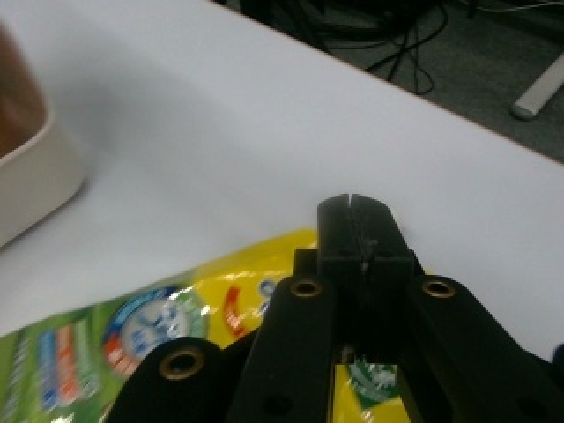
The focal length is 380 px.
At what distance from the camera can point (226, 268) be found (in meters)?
0.179

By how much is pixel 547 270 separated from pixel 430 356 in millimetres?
156

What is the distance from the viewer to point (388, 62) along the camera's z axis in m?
1.308

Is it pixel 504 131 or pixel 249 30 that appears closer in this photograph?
pixel 249 30

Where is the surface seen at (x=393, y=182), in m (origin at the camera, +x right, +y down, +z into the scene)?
(0.065, -0.017, 0.218)

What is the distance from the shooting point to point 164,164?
241 mm

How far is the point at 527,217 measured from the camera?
19.5 centimetres

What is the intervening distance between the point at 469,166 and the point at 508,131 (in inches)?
41.59

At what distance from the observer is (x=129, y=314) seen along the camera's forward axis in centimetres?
16.4

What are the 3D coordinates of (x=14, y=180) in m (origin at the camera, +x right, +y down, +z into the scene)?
(-0.127, -0.015, 0.191)

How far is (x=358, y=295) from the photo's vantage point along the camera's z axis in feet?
0.257

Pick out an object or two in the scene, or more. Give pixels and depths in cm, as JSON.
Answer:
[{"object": "pouch", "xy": [115, 344], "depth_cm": 15.6}]

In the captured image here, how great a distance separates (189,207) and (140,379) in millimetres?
167

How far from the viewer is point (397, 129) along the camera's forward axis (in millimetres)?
242

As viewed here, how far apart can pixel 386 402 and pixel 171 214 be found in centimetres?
14.5

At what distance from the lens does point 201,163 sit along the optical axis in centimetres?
23.9

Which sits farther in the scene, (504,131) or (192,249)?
(504,131)

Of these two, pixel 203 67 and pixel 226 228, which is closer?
pixel 226 228
